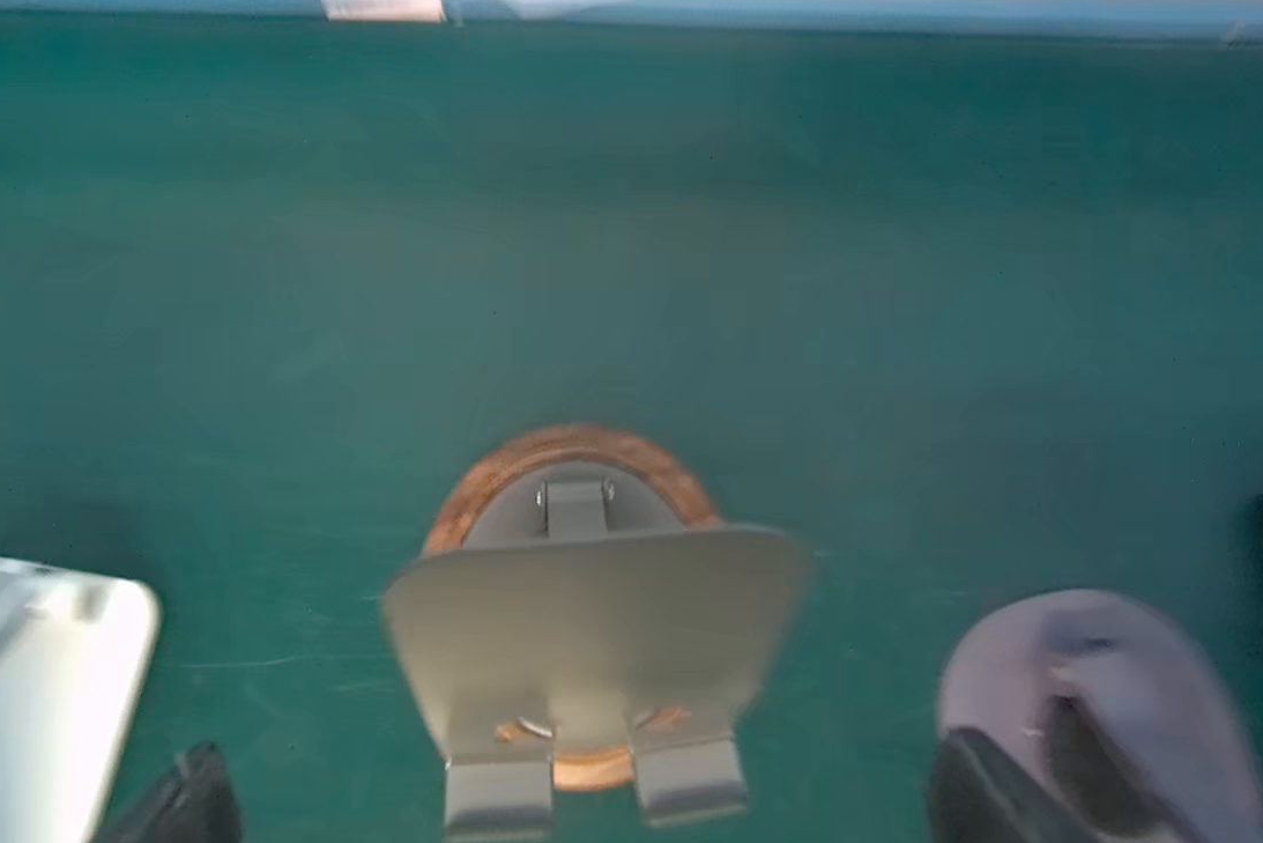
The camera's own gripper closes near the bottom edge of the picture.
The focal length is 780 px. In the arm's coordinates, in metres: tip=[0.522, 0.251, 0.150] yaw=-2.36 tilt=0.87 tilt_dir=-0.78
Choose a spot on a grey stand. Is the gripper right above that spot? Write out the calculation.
Grey stand: at (593, 635)
Spot straight below the gripper: (562, 740)
Gap right in the picture ~ 0.006 m
Gap up in the picture ~ 0.017 m
Picture right, in the arm's axes = (cos(yaw), sin(yaw)) = (cos(-2.36), sin(-2.36)) = (-0.710, -0.704)
Picture up, in the arm's axes = (-sin(yaw), cos(yaw)) = (0.704, -0.710)
Move = gap right * picture right + gap up * picture up = 0.006 * (-0.710, -0.704) + 0.017 * (0.704, -0.710) = (0.008, -0.016) m
New position = tip + move = (0.522, 0.251) + (0.008, -0.016) = (0.530, 0.235) m
Distance to move = sqrt(0.008**2 + (-0.016)**2) = 0.018 m
Lined up (within 0.02 m)? 0.018 < 0.02, so yes
